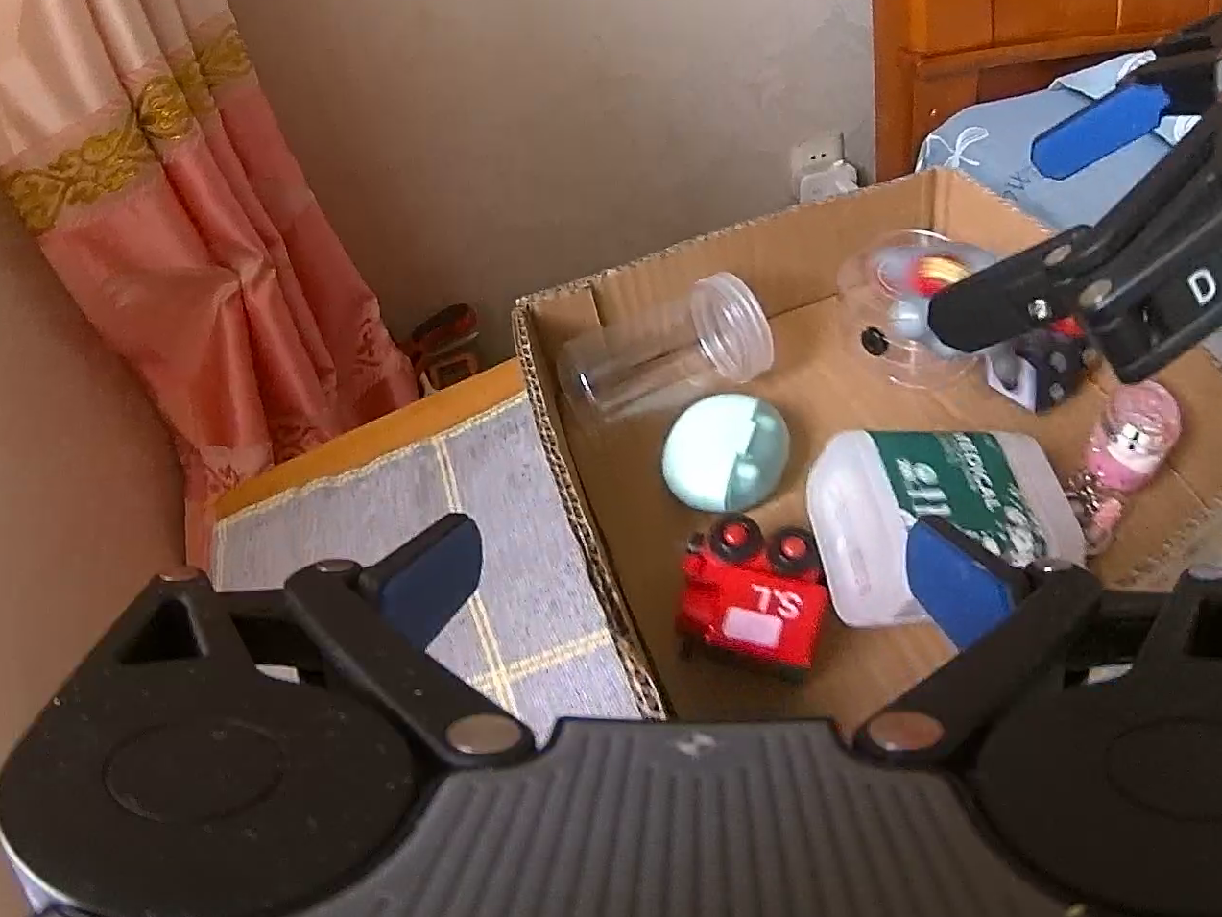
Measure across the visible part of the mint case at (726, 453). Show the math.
Real size ~ 5.4 cm
Endpoints: (662, 453), (789, 453)
Apparent size = 789 - 662 = 127 px
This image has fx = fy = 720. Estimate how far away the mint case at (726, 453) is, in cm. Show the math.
Distance = focal length * real size / apparent size = 720 * 5.4 / 127 = 30.6 cm
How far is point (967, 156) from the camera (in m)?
0.741
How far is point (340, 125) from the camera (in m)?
0.743
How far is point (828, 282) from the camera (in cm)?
39.2
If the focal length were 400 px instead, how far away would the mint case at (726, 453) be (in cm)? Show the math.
Distance = focal length * real size / apparent size = 400 * 5.4 / 127 = 17.0 cm
